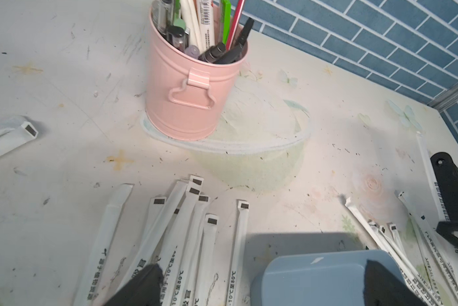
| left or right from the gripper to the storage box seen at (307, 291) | right |
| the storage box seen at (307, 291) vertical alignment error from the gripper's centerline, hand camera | 0.161 m down |
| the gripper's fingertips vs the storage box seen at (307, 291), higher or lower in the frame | higher |
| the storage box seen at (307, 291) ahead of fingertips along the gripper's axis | 0.086 m |
